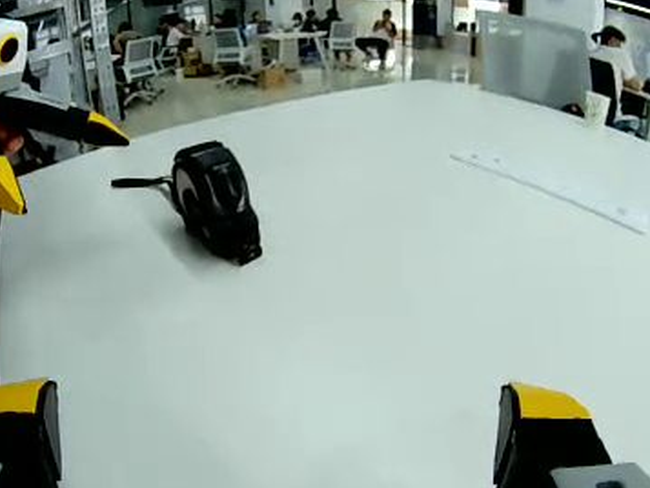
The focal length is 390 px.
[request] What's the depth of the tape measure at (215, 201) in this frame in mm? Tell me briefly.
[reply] Looks like 293 mm.
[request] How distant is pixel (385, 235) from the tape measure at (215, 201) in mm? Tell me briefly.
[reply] Roughly 151 mm.
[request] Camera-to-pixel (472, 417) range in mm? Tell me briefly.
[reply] Around 190 mm.
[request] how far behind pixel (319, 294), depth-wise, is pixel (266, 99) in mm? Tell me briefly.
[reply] 3497 mm, approximately.
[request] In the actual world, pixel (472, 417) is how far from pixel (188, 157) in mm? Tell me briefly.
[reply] About 282 mm, straight-line.
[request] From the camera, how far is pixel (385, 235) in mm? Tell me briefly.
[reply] Its depth is about 345 mm.
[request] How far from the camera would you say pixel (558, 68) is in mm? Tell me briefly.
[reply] Depth: 1024 mm.
